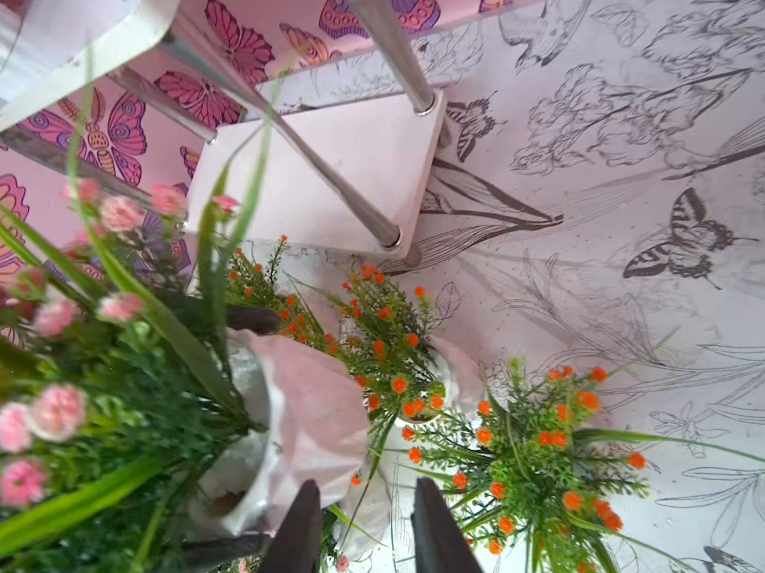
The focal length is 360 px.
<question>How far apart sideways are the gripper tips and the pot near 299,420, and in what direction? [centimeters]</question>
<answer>2.9 centimeters left</answer>
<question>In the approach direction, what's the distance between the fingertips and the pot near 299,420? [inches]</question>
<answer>2.1 inches</answer>
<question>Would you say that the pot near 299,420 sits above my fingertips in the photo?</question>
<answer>yes</answer>
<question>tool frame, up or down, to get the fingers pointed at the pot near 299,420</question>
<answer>down</answer>
